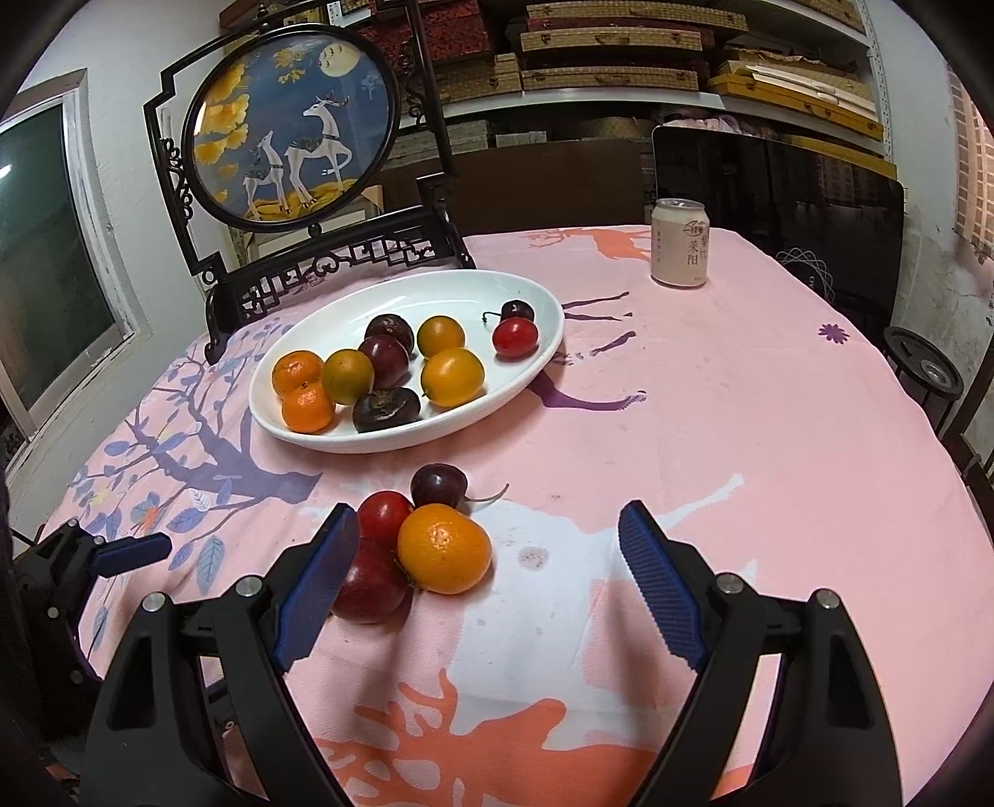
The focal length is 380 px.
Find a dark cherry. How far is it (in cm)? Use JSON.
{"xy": [438, 485], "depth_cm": 17.3}
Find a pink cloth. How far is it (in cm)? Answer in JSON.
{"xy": [715, 398], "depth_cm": 21.9}
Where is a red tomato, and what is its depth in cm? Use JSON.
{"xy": [384, 516], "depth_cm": 16.5}
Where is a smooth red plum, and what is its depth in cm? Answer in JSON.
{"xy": [368, 588], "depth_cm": 13.5}
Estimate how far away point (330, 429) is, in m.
0.243
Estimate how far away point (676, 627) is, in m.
0.070
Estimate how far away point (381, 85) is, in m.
0.348
